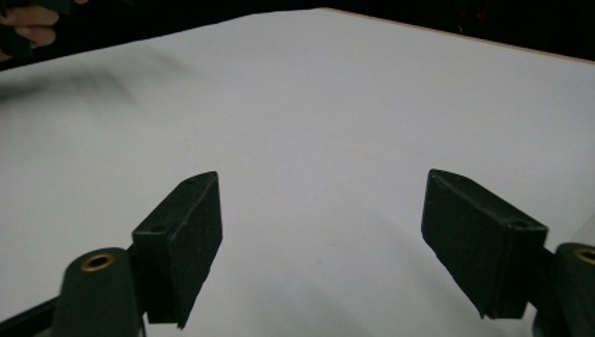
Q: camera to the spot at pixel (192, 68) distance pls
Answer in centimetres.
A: 37
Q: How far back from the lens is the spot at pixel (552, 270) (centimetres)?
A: 6
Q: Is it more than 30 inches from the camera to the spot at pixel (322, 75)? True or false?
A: false
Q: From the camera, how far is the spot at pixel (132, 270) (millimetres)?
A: 66
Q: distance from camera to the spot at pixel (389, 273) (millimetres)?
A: 145
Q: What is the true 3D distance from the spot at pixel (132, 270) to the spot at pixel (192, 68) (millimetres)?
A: 348
